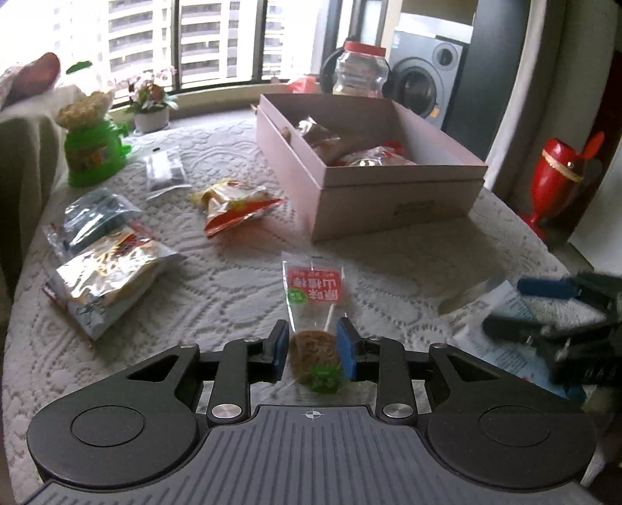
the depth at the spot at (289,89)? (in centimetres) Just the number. 220.3
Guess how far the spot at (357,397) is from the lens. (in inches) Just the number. 5.9
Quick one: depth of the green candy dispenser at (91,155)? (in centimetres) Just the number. 25.0
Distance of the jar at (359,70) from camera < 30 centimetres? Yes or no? no
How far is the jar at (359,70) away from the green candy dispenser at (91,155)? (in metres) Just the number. 0.379
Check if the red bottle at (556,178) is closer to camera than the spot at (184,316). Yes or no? no
